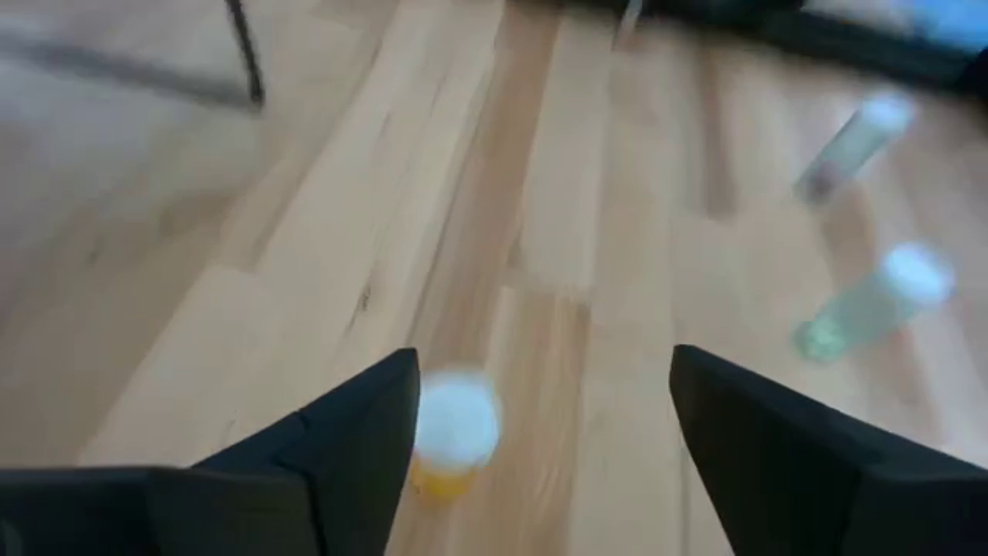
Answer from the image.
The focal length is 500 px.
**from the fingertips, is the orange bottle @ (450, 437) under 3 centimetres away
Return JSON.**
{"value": false}

